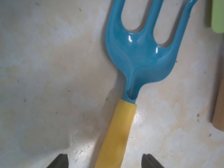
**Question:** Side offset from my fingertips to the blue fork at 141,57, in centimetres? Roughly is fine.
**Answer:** right: 3

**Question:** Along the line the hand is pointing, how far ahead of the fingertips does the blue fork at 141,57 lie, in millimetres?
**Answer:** 34

